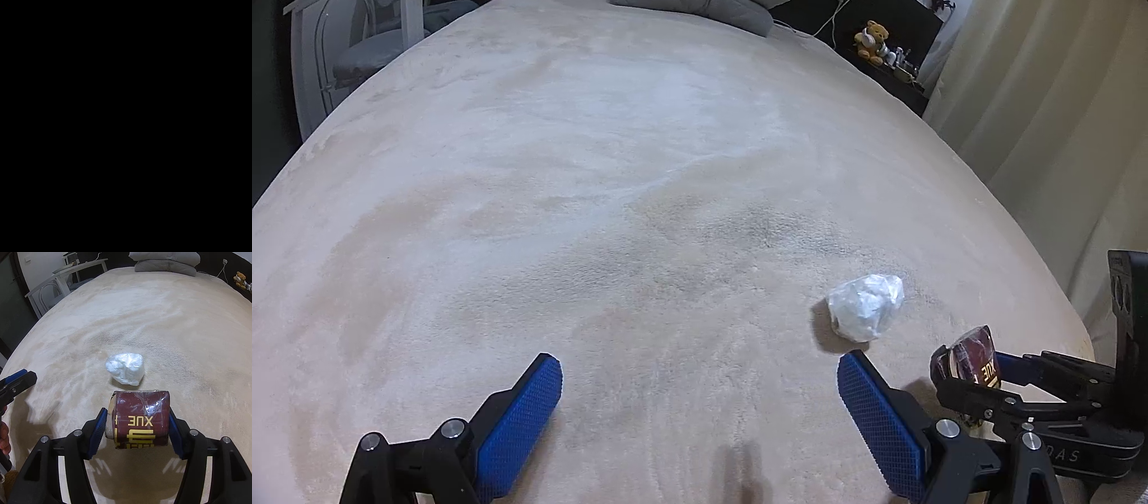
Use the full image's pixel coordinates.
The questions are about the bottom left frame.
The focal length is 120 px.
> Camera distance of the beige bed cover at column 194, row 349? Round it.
19 centimetres
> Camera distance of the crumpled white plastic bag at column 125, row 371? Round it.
17 centimetres
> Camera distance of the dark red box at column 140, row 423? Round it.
9 centimetres
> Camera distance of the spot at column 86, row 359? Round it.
23 centimetres
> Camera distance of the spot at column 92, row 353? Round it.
23 centimetres
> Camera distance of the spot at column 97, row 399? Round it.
18 centimetres
